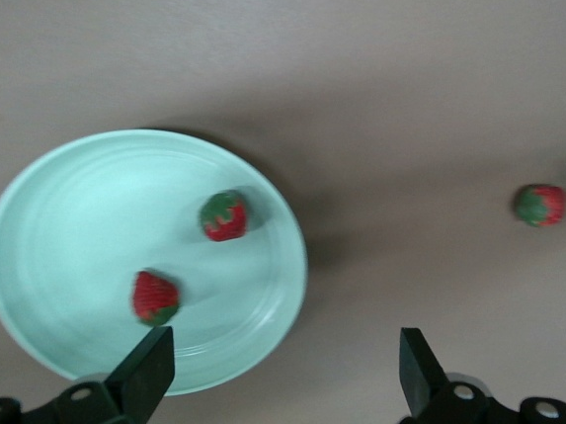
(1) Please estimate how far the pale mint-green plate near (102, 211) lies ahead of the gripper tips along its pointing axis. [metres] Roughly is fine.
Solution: 0.09 metres
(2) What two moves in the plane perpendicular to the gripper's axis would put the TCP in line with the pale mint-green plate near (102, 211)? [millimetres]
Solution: left: 130 millimetres / up: 41 millimetres
